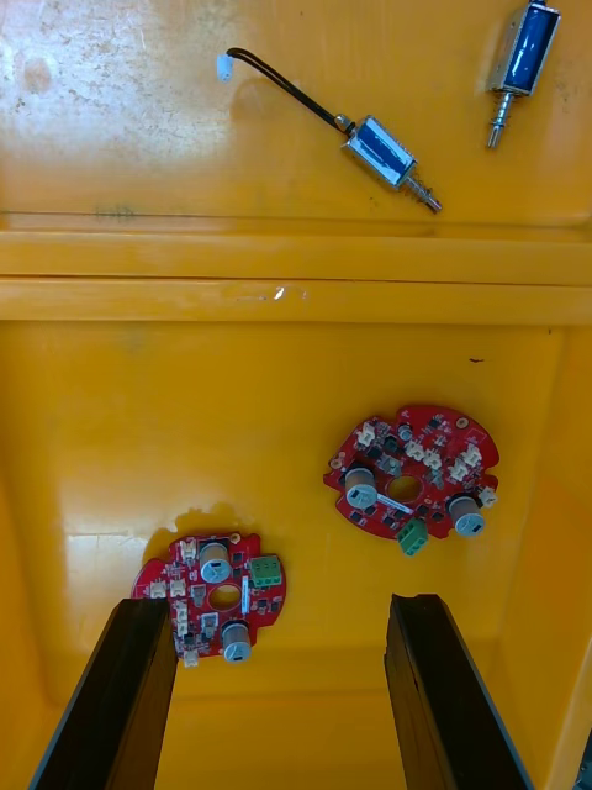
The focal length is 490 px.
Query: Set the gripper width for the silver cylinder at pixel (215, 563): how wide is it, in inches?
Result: 0.6 inches or so.
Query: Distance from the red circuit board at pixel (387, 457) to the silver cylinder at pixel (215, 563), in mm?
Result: About 109 millimetres apart.
